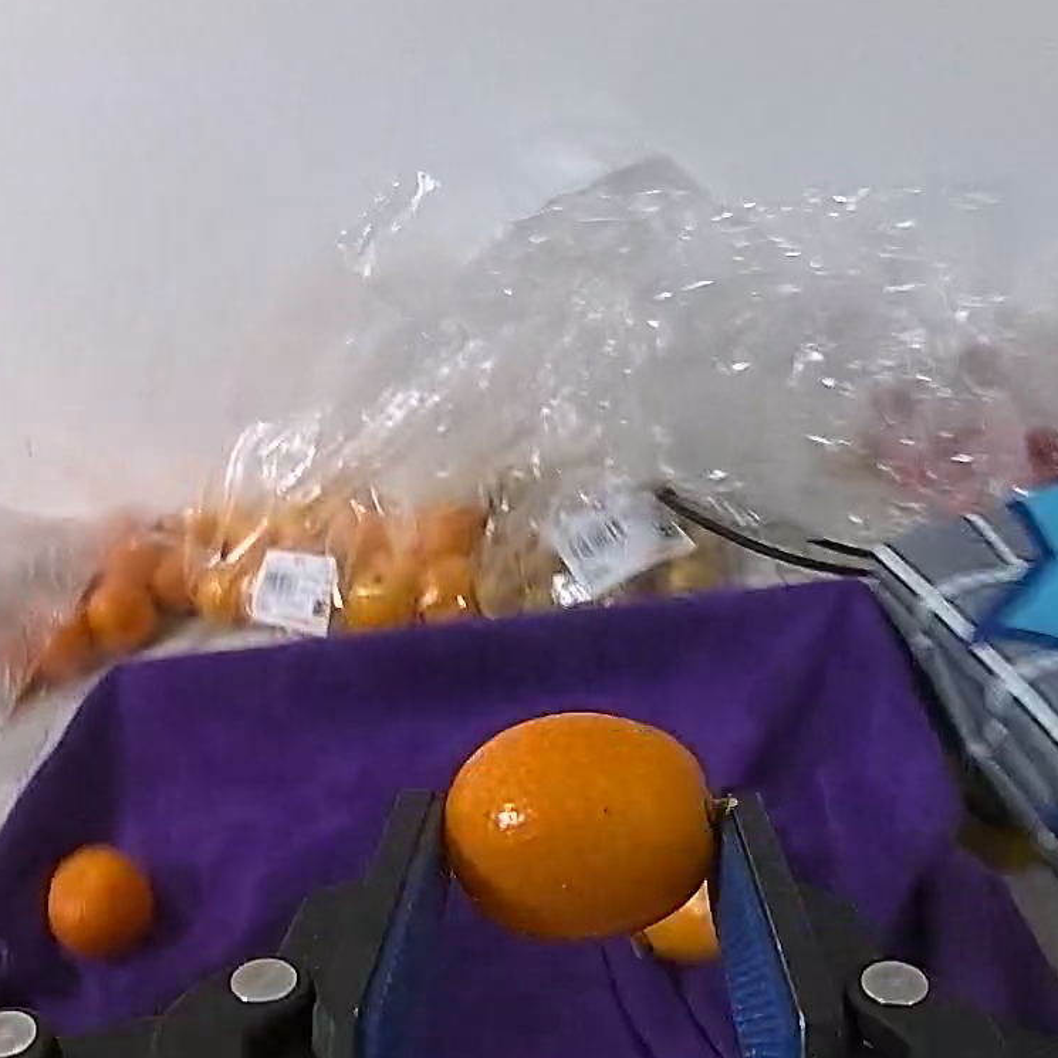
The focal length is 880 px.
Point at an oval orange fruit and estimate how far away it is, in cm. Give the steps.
Pixel: (581, 817)
Edges: (447, 842), (708, 809)
Size in pixels = sqrt((708 - 447)^2 + (842 - 809)^2) = 263 px
True size ≈ 3.3 cm
Distance from the camera = focal length * true size / size in pixels = 880 * 3.3 / 263 = 11.0 cm
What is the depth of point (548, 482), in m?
0.394
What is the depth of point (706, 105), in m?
0.375
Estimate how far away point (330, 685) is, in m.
0.342
